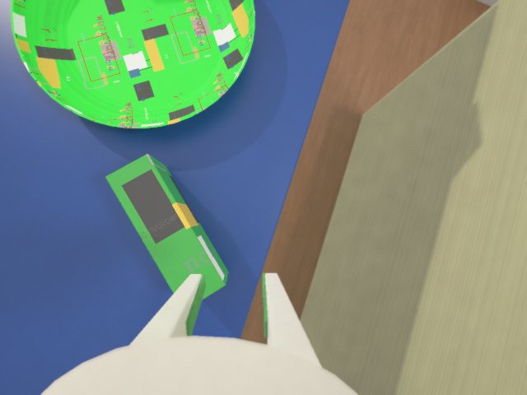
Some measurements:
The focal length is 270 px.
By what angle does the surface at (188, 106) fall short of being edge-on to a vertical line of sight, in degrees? 54 deg
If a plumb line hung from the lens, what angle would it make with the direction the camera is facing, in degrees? 6 deg
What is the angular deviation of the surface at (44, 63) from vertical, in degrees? 49 deg
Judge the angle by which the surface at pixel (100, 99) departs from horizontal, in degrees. 32 deg
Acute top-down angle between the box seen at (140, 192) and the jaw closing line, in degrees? 59 deg
